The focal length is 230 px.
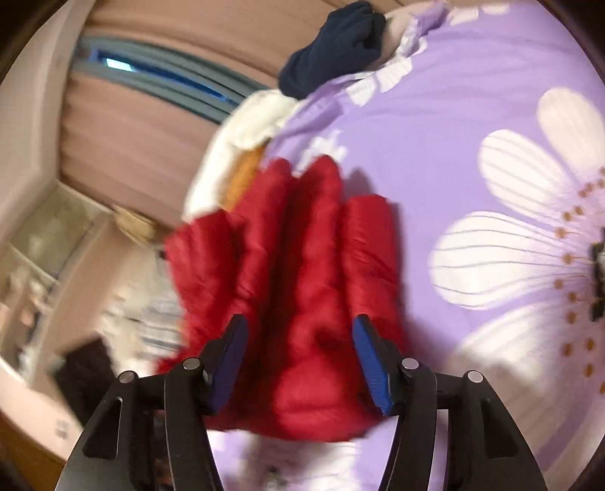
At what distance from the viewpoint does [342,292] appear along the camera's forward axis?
0.150 m

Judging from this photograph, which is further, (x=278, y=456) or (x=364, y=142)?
(x=364, y=142)

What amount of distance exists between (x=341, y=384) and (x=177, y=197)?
6.081 ft

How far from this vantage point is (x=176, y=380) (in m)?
0.064

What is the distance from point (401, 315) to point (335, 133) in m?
0.389

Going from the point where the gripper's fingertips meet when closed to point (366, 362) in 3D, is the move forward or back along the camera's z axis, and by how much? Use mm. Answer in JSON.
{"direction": "back", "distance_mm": 39}

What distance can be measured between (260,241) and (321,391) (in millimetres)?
118

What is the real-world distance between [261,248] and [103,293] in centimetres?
192.4

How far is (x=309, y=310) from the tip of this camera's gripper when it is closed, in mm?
19

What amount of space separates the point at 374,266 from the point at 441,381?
0.093 meters

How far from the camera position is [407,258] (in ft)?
0.494

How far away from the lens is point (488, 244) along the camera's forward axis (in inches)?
3.85

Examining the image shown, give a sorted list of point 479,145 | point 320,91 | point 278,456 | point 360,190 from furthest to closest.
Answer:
point 320,91 > point 360,190 > point 278,456 > point 479,145

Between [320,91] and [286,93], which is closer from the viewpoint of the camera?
[320,91]

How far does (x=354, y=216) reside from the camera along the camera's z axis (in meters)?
0.175

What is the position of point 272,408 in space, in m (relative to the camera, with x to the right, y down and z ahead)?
(-0.017, 0.088, 0.115)

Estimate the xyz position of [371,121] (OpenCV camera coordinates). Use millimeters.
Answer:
(103, -202, 289)

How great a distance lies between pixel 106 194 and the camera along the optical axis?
1.441m

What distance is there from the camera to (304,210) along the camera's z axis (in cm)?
21.1

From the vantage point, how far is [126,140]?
46.03 inches

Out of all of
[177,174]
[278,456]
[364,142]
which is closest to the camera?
[278,456]

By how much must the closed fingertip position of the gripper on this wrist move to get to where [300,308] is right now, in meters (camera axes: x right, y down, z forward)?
(-0.002, -0.003, 0.026)

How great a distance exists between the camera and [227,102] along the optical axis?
1.106m

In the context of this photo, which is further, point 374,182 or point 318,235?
point 374,182

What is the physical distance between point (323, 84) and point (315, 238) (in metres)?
0.446

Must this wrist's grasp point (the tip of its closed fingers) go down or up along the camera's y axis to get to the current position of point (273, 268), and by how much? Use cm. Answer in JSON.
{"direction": "up", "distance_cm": 2.9}

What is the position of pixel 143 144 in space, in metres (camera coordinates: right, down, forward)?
(-1.123, -0.818, 1.225)
